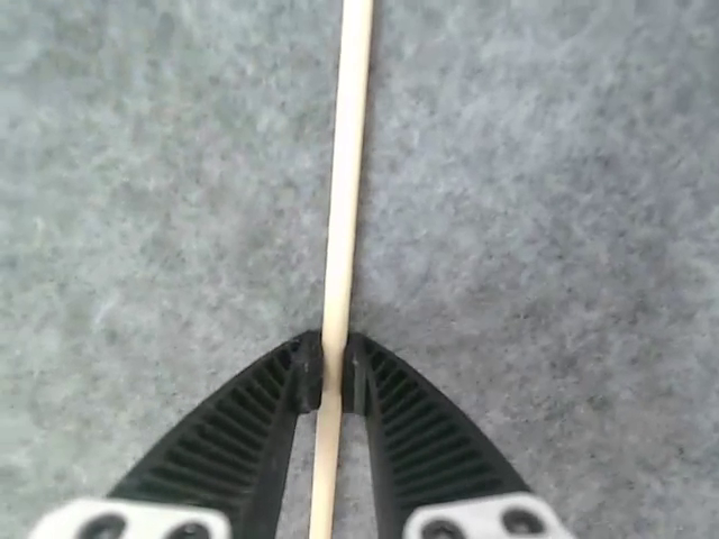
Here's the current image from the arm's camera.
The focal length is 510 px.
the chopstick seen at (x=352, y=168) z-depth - 10.2 centimeters
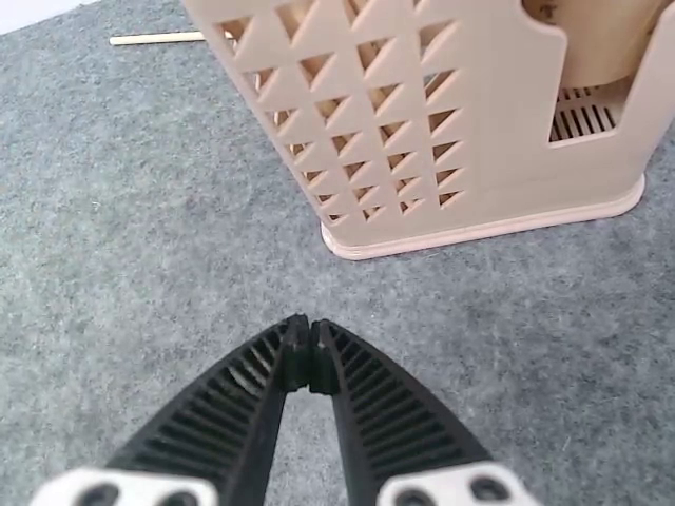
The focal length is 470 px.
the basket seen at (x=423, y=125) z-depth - 15.2 centimeters
